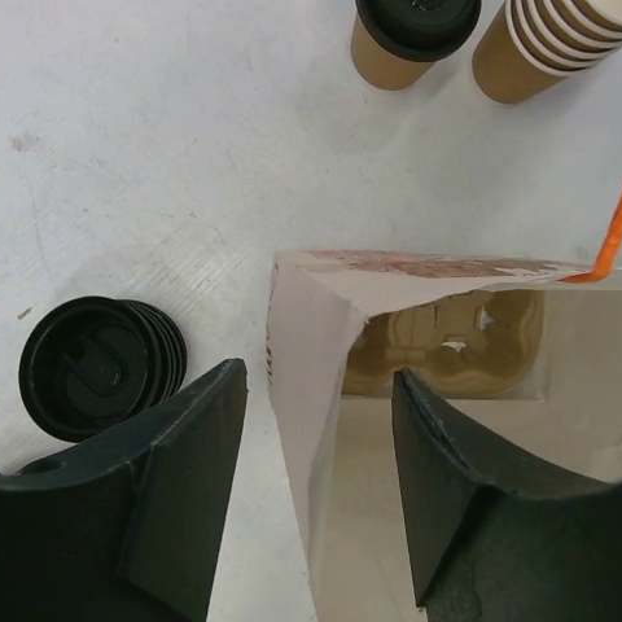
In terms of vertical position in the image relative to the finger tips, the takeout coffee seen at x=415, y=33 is further up.
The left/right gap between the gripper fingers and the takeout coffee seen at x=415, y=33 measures 5.4 centimetres to the right.
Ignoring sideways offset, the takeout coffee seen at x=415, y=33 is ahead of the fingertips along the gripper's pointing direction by 27.7 centimetres.
